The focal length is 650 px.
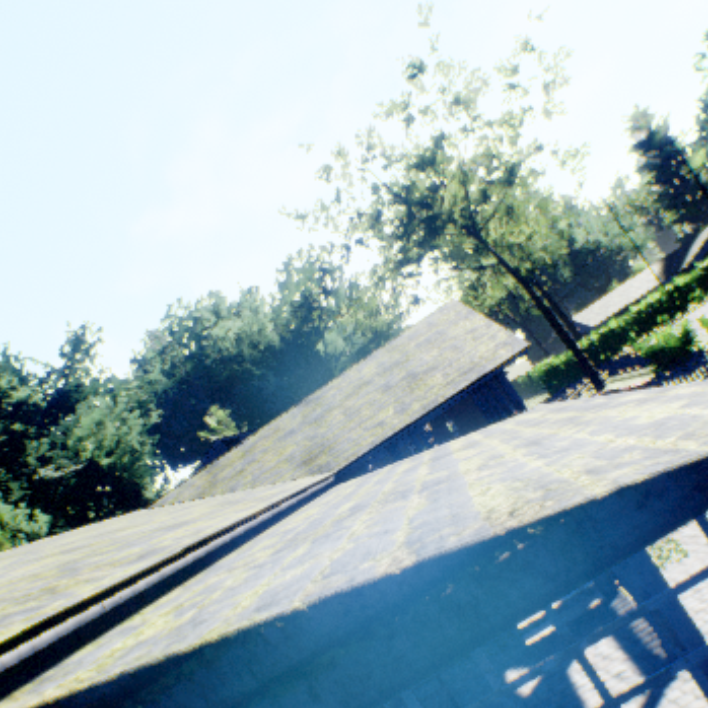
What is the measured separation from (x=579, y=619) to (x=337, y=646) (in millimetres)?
10047

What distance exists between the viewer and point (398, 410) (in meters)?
13.0

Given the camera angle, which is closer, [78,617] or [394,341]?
[78,617]

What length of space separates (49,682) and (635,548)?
8.19ft

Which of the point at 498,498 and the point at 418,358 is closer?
the point at 498,498

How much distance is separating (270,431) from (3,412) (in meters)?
34.6

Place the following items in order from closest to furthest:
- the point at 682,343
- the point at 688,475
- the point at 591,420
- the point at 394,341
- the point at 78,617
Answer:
the point at 688,475 < the point at 78,617 < the point at 591,420 < the point at 394,341 < the point at 682,343

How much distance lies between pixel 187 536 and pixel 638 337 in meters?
62.5

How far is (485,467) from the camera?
4463mm

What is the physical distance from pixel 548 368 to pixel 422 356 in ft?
168

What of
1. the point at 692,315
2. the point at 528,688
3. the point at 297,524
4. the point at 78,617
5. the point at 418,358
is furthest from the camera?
the point at 692,315

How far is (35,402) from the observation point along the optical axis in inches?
1795

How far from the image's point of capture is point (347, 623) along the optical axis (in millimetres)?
2210

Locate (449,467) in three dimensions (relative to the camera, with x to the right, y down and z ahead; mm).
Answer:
(855, 1042, 5721)

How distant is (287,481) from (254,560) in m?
8.73

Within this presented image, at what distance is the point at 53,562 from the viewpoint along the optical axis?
6.59m

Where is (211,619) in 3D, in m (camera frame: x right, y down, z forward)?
(-0.61, 1.15, 2.66)

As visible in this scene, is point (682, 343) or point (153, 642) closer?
point (153, 642)

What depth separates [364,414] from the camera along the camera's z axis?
46.0 ft

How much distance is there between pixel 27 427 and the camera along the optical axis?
46.4 meters

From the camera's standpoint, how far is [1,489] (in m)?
40.9

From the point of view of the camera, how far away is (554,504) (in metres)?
2.26

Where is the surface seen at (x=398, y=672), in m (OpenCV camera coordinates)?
(0.16, 1.14, 2.17)
